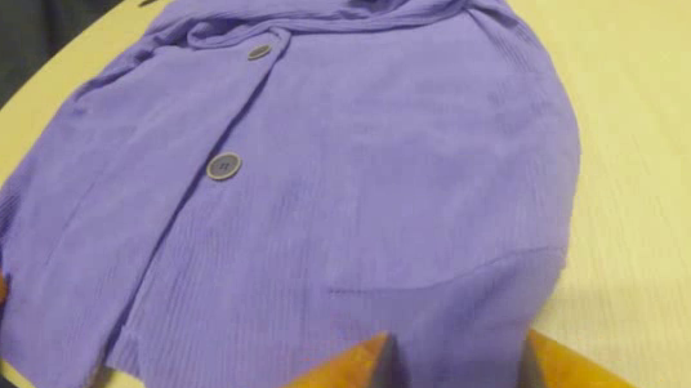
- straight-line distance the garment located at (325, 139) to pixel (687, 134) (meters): 0.199
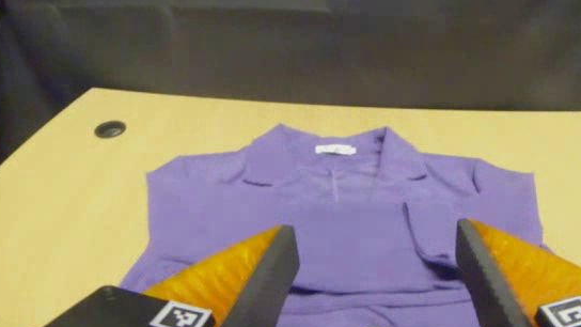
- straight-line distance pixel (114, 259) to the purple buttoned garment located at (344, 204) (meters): 0.279
